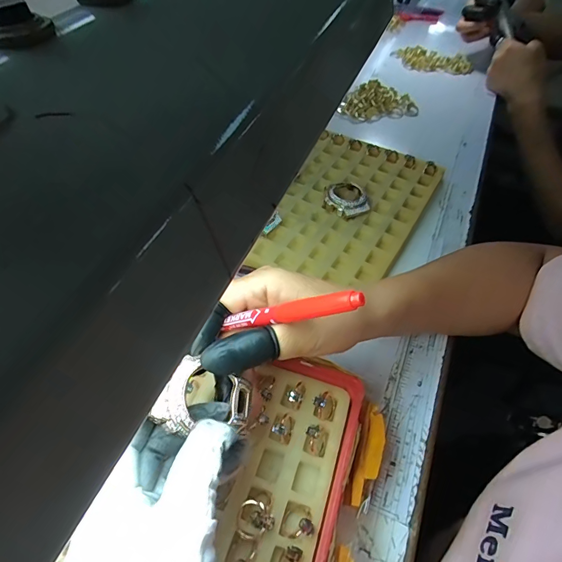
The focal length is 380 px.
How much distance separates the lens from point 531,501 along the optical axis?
8.57 inches

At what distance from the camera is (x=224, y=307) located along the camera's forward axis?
0.734ft

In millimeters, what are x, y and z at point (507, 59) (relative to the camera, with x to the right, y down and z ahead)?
(354, -347, 596)

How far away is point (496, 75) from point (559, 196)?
222 mm

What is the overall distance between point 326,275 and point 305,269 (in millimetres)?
21

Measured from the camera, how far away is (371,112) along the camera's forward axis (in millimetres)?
576

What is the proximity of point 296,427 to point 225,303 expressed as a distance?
0.111 metres

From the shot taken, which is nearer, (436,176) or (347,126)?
(436,176)

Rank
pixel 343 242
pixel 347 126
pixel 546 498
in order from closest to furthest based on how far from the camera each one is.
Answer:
1. pixel 546 498
2. pixel 343 242
3. pixel 347 126

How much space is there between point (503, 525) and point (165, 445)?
0.199m

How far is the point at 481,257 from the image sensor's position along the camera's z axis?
329 mm

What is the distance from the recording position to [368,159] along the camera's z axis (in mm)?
490

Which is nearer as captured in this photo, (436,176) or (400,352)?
(400,352)

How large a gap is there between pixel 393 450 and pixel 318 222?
23.4cm

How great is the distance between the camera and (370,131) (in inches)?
23.98

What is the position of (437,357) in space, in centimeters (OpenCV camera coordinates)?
(13.5, 6.6, 32.9)

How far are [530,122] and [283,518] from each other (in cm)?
70.3

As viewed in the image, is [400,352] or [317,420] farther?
[400,352]

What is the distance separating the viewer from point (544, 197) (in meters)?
0.618

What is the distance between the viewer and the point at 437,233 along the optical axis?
0.422 metres

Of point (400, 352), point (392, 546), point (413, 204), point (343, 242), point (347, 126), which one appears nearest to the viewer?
point (392, 546)

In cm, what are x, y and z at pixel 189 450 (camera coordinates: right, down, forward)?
(-4.3, 7.9, 17.7)

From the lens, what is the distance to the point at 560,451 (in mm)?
230
